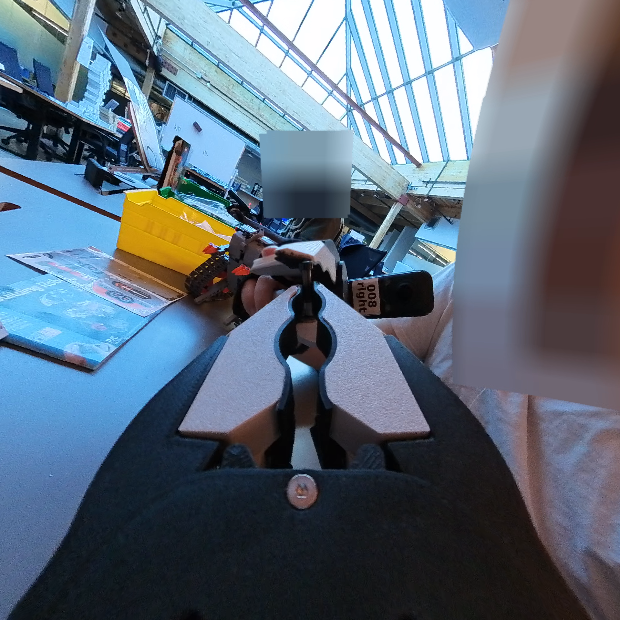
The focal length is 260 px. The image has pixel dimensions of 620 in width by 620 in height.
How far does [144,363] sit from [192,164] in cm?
391.9

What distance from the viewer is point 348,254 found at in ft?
5.041

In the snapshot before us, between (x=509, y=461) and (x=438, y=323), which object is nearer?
(x=509, y=461)

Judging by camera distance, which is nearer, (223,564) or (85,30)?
(223,564)

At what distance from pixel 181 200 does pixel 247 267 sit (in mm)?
519

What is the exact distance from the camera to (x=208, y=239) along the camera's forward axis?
0.499 metres

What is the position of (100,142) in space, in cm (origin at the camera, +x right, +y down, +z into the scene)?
(-291.0, -231.9, 360.9)

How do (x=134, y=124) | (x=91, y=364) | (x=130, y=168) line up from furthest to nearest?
1. (x=130, y=168)
2. (x=134, y=124)
3. (x=91, y=364)

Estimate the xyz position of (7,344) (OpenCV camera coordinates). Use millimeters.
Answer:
(-247, 28, 213)

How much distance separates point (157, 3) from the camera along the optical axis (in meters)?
4.405

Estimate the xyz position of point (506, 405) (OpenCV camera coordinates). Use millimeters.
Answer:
(217, 106, 287)

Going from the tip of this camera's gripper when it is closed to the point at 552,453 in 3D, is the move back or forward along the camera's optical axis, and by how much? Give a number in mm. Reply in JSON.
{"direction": "forward", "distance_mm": 99}

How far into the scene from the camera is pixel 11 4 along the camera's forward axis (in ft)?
13.536

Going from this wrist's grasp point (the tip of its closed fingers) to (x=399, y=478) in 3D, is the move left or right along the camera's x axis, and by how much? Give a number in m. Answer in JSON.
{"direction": "right", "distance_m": 0.018}

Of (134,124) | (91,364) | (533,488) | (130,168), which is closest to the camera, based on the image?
(91,364)

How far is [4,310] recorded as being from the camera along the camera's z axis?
0.767ft

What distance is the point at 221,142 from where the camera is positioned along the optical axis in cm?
337.9

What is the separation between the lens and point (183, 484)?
0.169 ft

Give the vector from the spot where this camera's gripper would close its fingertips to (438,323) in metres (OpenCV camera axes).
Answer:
(0.202, 0.035, 0.257)

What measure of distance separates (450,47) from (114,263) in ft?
22.683

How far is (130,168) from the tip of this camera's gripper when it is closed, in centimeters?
138.4

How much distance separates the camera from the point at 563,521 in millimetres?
229

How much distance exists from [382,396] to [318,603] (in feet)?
0.144

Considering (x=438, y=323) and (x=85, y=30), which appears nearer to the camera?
(x=438, y=323)

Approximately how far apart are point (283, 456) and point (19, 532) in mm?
172

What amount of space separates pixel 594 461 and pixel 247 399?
1.060ft

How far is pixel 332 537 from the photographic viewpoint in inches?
1.74
